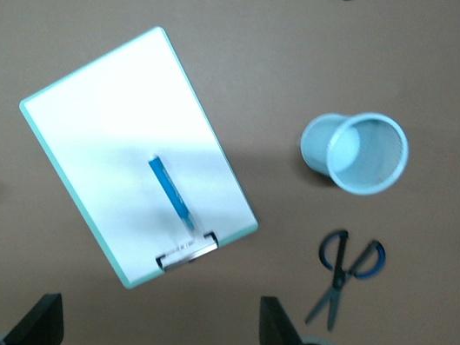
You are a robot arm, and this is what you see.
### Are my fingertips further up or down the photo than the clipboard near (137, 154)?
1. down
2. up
1. down

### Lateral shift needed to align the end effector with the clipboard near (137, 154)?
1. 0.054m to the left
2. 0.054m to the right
1. 0.054m to the left

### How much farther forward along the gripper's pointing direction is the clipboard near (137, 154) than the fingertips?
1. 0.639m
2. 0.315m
2. 0.315m

